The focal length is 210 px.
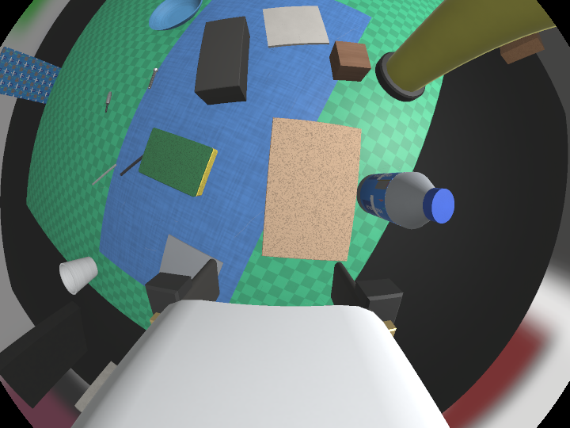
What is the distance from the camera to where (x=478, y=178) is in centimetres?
101.0

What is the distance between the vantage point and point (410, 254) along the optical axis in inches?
42.63

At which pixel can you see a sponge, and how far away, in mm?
[177,162], 248 mm

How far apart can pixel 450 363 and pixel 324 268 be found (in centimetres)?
257.2

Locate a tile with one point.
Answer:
(184,258)

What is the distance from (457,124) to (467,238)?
2.651ft

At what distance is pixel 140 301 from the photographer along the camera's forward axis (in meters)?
0.31

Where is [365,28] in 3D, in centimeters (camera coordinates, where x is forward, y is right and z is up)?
(23.8, 14.3, 32.9)

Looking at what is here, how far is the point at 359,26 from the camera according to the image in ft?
0.78

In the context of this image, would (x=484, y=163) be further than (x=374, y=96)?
Yes

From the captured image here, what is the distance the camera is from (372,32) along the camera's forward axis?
0.790 ft

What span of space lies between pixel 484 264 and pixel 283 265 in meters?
1.91

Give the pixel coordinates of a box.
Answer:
(310,189)

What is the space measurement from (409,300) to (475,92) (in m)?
1.69

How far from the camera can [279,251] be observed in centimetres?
26.9

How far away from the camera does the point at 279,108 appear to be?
26.5 cm

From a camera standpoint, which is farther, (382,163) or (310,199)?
(382,163)

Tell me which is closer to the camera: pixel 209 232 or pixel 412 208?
pixel 412 208

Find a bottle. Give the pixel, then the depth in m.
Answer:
(404, 199), 0.170 m

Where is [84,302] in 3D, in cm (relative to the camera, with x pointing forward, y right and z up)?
(115.4, -191.8, -84.4)

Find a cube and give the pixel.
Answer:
[349,61]

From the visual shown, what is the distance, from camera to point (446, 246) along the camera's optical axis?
108.1 cm
